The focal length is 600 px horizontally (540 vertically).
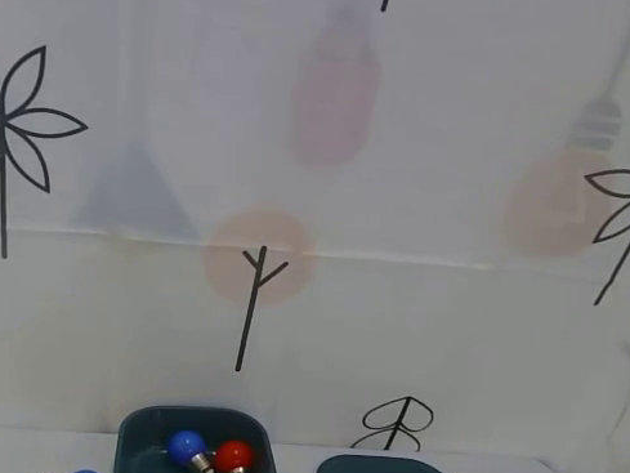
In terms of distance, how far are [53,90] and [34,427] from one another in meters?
0.44

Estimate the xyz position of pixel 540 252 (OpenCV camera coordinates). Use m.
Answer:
(0.228, 0.021, 0.666)

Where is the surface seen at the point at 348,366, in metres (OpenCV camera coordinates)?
(0.038, 0.166, 0.699)

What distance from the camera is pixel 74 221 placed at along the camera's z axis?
56.9 centimetres

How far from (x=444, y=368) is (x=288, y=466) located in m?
0.22

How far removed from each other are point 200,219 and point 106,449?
35.0 cm

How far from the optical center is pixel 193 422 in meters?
0.66

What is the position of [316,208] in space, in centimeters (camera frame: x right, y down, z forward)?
(0.0, -3.0, 60.9)

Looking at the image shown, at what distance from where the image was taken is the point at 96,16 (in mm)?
502

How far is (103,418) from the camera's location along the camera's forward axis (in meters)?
0.68

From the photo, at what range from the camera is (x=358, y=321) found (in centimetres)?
67.6

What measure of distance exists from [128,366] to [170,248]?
0.17 meters

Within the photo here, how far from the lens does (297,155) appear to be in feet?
1.91

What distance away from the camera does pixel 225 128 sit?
1.842 ft

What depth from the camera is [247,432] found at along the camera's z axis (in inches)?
25.41

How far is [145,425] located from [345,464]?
0.25 m

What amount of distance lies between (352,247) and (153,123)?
0.24 metres

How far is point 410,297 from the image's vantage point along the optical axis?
2.203 feet
